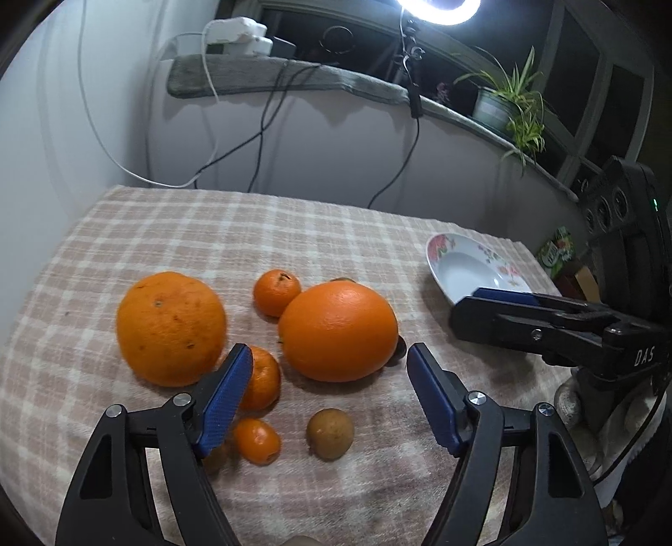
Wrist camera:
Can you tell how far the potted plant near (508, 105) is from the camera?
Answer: approx. 407 mm
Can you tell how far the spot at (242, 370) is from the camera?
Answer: approx. 98 mm
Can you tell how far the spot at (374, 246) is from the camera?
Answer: approx. 305 mm
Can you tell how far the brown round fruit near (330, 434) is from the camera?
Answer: approx. 120 mm
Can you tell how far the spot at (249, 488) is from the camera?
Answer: approx. 103 mm
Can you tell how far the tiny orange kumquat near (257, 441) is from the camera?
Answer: approx. 112 mm
